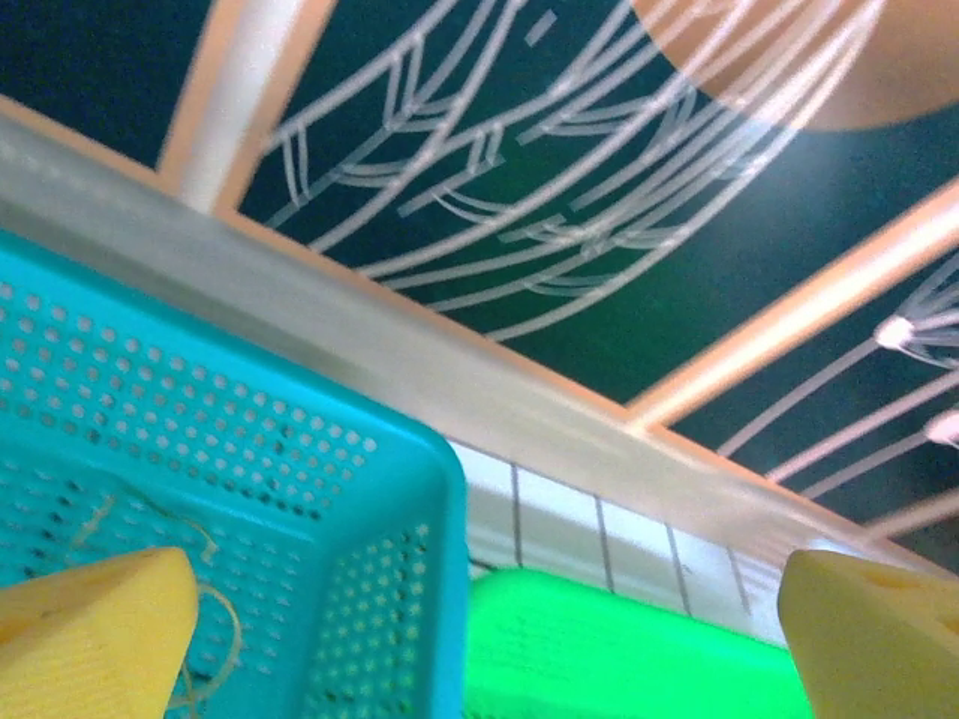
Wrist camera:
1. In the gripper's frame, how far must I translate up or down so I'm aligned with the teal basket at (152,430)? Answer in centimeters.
down by 9.7 cm
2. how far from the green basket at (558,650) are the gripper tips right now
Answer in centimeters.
about 33.4 cm
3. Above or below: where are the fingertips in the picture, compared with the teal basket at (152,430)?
below
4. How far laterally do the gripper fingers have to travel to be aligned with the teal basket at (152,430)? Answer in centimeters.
left by 17.3 cm
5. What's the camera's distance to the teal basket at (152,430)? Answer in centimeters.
about 31.0 cm
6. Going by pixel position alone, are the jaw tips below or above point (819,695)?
above
